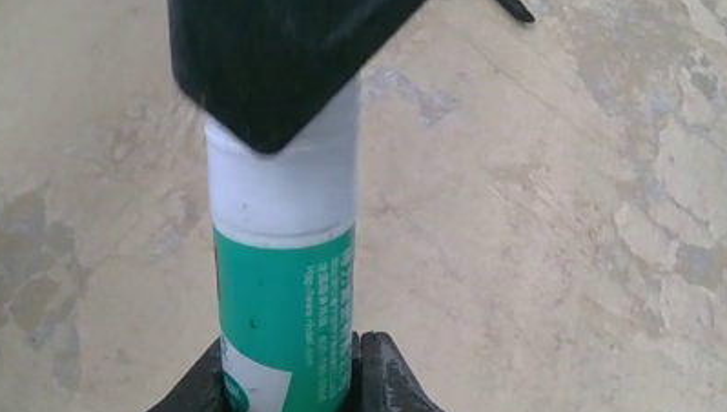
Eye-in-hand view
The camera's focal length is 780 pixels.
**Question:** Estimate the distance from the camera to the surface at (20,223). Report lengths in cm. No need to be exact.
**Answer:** 41 centimeters

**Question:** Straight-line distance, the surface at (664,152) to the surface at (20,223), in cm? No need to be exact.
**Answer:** 36 centimeters

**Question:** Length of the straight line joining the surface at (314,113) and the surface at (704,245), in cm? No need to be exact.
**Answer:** 40 centimeters

